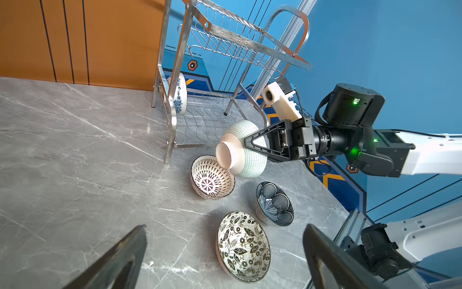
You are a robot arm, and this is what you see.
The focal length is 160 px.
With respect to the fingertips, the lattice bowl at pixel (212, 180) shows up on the left side of the frame.
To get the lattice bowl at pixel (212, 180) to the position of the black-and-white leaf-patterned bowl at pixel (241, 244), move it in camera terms 70 mm right, 114 mm down and 79 mm back.
